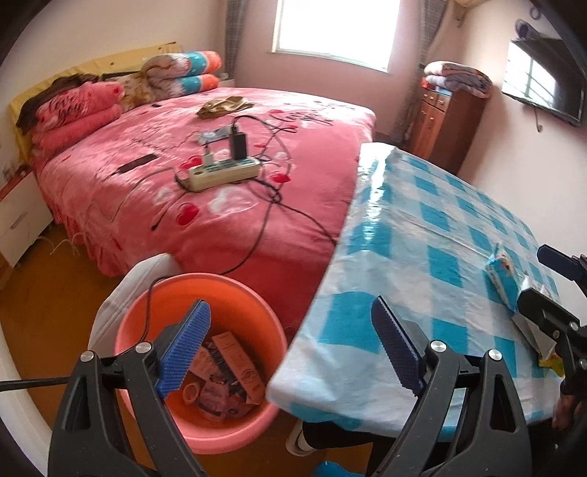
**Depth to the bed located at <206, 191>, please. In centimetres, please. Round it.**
46 cm

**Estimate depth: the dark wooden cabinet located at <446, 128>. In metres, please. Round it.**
1.23 m

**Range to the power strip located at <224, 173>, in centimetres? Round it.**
48 cm

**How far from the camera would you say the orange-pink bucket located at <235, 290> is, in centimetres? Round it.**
28 cm

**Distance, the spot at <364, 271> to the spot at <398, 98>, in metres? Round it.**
2.76 m

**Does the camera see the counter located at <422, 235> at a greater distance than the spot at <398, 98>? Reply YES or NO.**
NO

